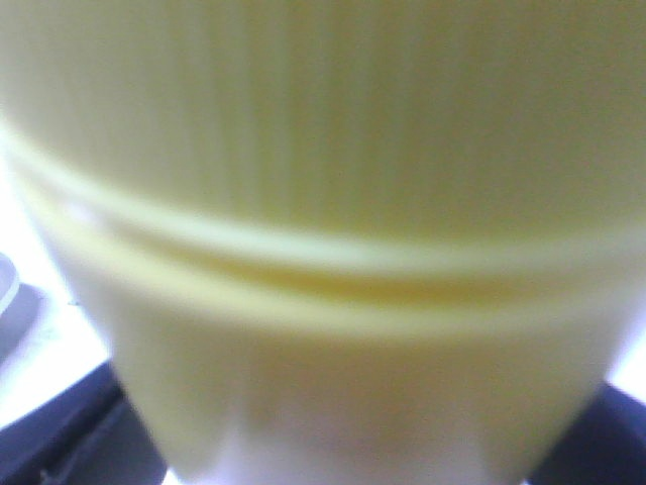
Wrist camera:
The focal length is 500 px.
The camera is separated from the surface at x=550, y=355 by 9.6 centimetres.
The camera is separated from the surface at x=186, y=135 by 13.0 centimetres.
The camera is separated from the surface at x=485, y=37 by 14.1 centimetres.
